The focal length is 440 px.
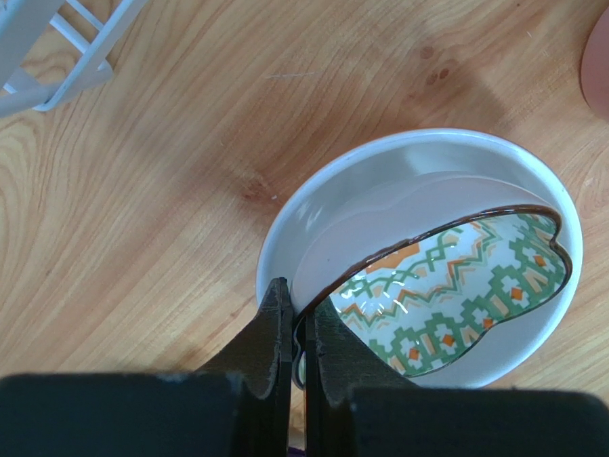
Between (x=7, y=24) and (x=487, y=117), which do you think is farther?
(x=487, y=117)

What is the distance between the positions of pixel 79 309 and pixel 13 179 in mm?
73

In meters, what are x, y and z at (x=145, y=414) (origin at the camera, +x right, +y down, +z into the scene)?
(-0.012, 0.014, 0.031)

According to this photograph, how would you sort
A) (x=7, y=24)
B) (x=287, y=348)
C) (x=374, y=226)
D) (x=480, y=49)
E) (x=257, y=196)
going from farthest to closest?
(x=257, y=196)
(x=480, y=49)
(x=374, y=226)
(x=287, y=348)
(x=7, y=24)

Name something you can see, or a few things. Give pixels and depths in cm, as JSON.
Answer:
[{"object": "patterned bowl", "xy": [463, 294], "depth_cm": 17.7}, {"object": "outer bowl", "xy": [342, 208], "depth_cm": 13.6}]

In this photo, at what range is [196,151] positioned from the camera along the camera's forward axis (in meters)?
0.19

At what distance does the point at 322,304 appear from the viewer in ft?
0.38

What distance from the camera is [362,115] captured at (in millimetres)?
187

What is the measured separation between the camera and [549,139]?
0.19m

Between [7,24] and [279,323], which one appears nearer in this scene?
[7,24]

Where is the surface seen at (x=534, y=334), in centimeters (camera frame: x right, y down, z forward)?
(9.0, 4.1, 17.0)

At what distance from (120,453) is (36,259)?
0.22 meters

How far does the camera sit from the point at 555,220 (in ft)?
0.40

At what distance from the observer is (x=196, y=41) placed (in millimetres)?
172

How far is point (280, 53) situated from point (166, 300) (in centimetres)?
13.3

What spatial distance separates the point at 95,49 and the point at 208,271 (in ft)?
0.40

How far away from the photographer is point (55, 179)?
0.20 m

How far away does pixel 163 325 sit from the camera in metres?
0.23
